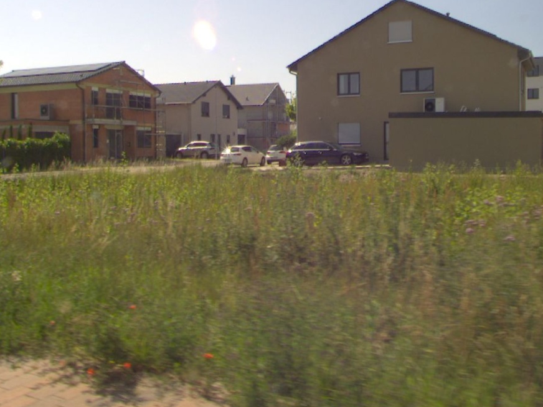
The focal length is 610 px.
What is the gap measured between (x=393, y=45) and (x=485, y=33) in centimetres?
514

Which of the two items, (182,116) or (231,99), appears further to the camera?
(231,99)

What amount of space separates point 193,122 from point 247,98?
17.3 m

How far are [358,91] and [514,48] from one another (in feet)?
29.4

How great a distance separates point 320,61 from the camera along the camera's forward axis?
120ft

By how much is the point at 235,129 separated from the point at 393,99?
3423 cm

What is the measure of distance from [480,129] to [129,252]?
23.4 m

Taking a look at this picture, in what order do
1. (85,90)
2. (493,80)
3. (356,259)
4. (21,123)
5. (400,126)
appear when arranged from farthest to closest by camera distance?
1. (85,90)
2. (21,123)
3. (493,80)
4. (400,126)
5. (356,259)

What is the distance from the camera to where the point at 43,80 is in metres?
46.6

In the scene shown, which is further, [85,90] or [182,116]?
[182,116]

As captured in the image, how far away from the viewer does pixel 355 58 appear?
35696 millimetres

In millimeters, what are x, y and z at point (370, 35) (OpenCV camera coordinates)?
(5823, -9503, 35156)

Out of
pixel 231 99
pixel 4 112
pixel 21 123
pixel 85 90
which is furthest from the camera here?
pixel 231 99

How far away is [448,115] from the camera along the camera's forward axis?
28.2 m

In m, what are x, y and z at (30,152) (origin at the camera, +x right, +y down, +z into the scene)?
(-14.43, -2.95, 36.87)

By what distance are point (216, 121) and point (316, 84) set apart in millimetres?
19221

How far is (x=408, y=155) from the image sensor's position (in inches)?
1152

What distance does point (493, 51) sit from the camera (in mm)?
32297

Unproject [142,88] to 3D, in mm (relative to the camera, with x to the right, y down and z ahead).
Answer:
(-10928, -9478, 51865)

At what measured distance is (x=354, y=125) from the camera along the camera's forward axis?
1422 inches

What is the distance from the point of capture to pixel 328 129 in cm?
3676

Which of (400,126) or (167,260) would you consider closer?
(167,260)

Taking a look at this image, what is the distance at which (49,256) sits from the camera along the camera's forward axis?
653 cm
